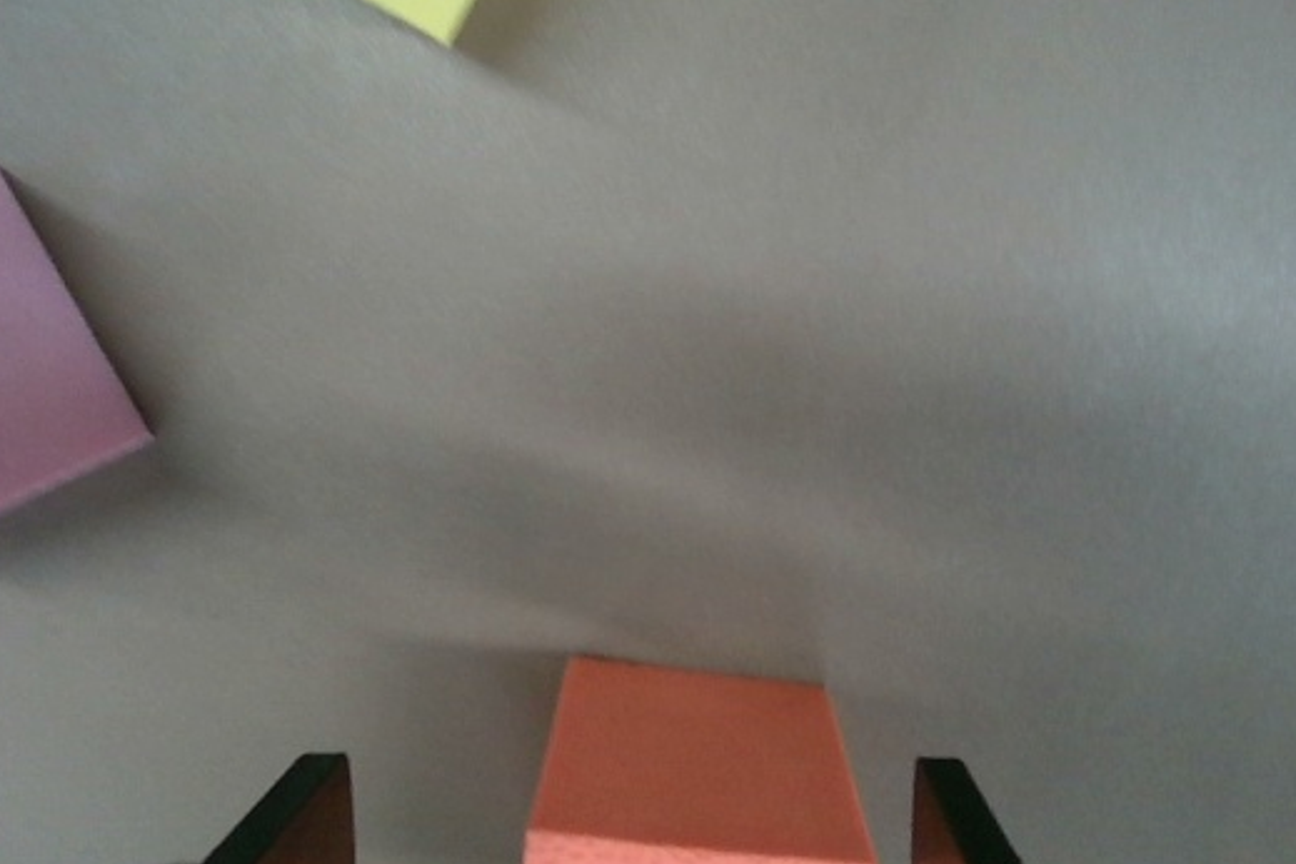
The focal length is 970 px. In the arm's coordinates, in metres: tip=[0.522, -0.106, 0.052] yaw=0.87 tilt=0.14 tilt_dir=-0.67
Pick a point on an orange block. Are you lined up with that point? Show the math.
Orange block: pixel (692, 835)
Going straight down, the gripper lands at: (635, 766)
Error right in the picture: about 0.010 m
Error up in the picture: about -0.006 m
Picture right, in the arm's axes = (cos(yaw), sin(yaw)) = (cos(0.87), sin(0.87)) = (0.645, 0.764)
Picture up, in the arm's axes = (-sin(yaw), cos(yaw)) = (-0.764, 0.645)
Move = error right * picture right + error up * picture up = 0.010 * (0.645, 0.764) + (-0.006) * (-0.764, 0.645) = (0.011, 0.004) m
Target = tip + move = (0.522, -0.106) + (0.011, 0.004) = (0.533, -0.102) m
Distance to move = sqrt(0.011^2 + 0.004^2) = 0.012 m
Lined up (within 0.02 m)? 0.012 < 0.02, so yes
